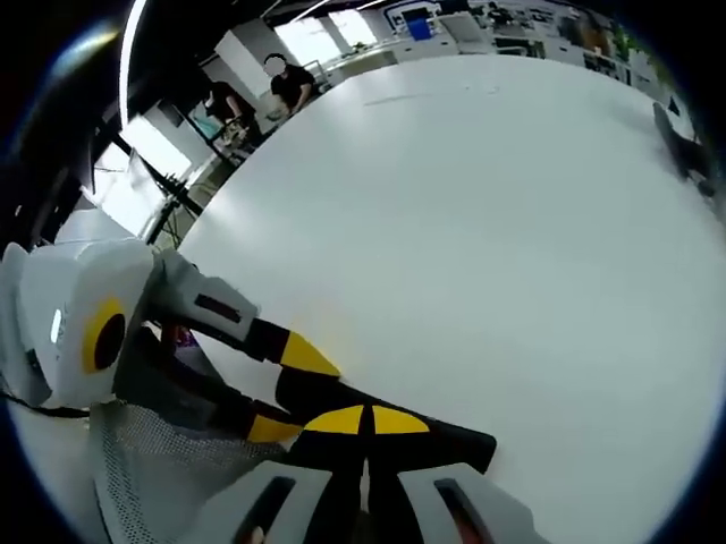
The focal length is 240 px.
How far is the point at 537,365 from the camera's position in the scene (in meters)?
0.109

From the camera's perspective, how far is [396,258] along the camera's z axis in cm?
18.9

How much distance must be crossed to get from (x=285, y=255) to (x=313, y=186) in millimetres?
121

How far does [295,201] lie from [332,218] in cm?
10.0

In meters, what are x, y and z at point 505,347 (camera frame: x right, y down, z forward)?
(0.085, 0.034, 0.124)

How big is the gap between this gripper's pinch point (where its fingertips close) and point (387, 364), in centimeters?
2.6

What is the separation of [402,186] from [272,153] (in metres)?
0.488

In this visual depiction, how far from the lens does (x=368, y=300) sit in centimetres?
18.3

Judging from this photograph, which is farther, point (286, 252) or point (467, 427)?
point (286, 252)

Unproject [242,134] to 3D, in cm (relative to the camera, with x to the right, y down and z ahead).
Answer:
(-101.6, -130.8, 148.9)

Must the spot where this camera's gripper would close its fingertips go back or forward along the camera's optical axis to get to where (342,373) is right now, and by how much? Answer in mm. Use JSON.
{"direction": "forward", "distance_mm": 36}

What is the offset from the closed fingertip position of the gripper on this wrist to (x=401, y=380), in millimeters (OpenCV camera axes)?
(12, 2, 16)

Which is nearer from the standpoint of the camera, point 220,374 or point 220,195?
point 220,374

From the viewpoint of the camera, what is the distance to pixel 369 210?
0.764 feet

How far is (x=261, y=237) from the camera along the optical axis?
1.016 feet

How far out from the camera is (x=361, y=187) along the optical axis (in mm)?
259

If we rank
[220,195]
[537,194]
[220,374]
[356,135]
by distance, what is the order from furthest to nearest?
[220,195] > [356,135] > [220,374] > [537,194]

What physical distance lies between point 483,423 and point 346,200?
25.1cm

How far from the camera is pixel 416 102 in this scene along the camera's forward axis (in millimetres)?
338

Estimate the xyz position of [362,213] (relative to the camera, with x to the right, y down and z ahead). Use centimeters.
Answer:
(-0.2, -7.9, 23.5)

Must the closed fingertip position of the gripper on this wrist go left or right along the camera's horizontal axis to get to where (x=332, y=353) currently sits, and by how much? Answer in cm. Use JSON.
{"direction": "left", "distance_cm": 3.5}

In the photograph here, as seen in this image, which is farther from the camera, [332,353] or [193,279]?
[332,353]

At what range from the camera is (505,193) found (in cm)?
17.1

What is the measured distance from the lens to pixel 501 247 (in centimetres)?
15.3

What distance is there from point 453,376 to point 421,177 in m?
0.194

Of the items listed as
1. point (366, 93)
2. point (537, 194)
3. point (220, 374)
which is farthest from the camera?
point (366, 93)

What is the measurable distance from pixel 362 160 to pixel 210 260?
315mm
